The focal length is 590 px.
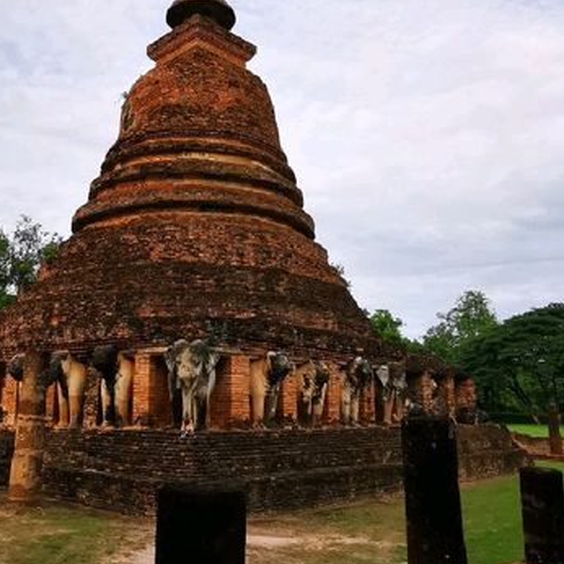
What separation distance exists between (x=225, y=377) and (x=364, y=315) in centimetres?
569

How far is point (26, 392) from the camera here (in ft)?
29.8

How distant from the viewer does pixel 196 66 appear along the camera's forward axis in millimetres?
17012

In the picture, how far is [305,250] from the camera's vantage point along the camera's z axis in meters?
15.0

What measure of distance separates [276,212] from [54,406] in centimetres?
713

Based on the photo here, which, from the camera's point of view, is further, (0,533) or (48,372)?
(48,372)

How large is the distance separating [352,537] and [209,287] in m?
5.93

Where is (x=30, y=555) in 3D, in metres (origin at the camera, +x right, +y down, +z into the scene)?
(-2.51, 2.71, 5.42)

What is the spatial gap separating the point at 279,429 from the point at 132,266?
4642mm

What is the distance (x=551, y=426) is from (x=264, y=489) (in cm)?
1556

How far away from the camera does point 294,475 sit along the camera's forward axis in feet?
29.1

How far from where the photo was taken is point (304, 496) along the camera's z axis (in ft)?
28.8

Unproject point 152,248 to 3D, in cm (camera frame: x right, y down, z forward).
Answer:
(-282, -69, 1280)

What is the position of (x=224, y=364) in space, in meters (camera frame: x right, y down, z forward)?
(-0.99, 1.41, 9.90)

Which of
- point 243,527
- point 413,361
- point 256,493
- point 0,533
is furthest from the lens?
point 413,361

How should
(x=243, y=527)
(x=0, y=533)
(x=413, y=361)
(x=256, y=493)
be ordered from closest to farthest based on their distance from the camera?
(x=243, y=527)
(x=0, y=533)
(x=256, y=493)
(x=413, y=361)

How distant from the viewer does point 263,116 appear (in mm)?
17379

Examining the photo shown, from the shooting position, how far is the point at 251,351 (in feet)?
33.2

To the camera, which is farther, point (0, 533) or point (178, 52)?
point (178, 52)

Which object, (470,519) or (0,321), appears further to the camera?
(0,321)

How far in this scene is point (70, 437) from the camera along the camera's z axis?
9.64 meters

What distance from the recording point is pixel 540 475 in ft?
18.7

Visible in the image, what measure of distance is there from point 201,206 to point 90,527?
8.72 meters
